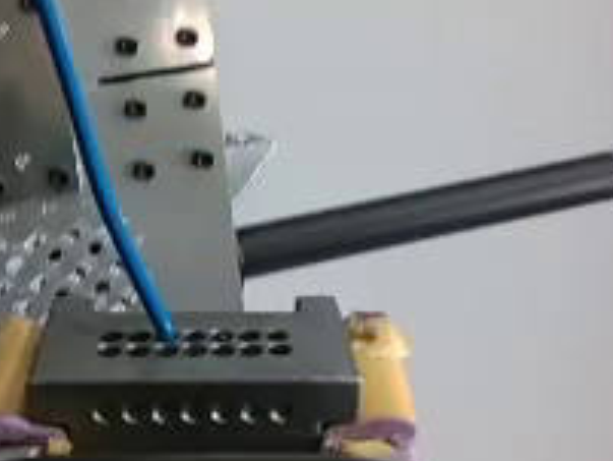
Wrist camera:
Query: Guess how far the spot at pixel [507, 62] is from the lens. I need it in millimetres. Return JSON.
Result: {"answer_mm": 547}
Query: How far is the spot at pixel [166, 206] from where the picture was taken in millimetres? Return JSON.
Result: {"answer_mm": 450}
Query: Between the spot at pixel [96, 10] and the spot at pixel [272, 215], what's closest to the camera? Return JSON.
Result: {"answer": "spot at pixel [96, 10]"}
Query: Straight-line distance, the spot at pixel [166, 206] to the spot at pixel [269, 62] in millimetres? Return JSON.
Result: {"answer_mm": 100}
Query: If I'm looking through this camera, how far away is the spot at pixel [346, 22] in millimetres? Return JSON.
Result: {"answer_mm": 501}
